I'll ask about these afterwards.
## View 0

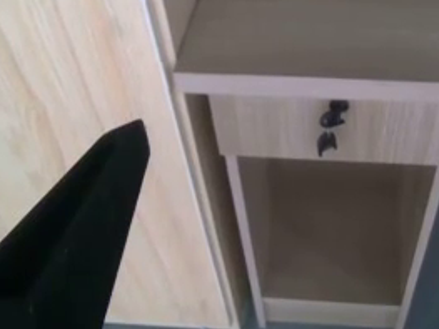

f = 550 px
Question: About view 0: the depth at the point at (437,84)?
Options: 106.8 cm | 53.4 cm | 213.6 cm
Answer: 53.4 cm

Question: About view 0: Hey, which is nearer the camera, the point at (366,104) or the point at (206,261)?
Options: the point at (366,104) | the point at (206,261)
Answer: the point at (366,104)

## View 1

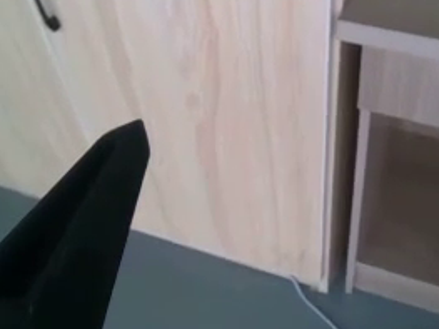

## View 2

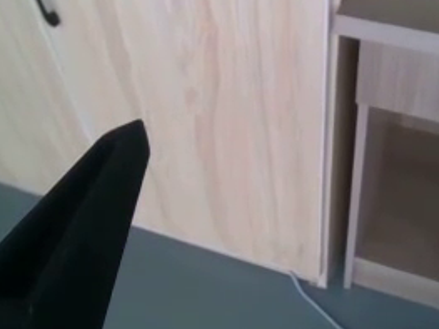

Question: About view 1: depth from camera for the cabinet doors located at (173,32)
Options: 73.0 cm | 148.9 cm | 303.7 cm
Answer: 73.0 cm

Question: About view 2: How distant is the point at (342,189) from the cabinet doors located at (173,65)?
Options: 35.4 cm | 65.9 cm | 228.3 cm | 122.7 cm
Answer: 35.4 cm

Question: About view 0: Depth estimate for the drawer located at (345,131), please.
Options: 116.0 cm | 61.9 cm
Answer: 61.9 cm

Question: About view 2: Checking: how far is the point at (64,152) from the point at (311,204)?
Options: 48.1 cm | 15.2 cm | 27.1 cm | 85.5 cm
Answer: 48.1 cm

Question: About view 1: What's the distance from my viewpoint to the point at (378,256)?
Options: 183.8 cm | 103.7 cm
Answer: 103.7 cm

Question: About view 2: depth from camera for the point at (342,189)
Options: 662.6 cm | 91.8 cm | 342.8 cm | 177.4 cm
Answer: 91.8 cm

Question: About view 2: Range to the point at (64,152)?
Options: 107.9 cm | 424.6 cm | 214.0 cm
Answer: 107.9 cm

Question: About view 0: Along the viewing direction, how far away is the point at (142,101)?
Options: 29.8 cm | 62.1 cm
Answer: 62.1 cm

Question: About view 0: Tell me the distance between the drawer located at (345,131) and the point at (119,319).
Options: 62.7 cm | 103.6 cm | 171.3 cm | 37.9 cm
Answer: 62.7 cm

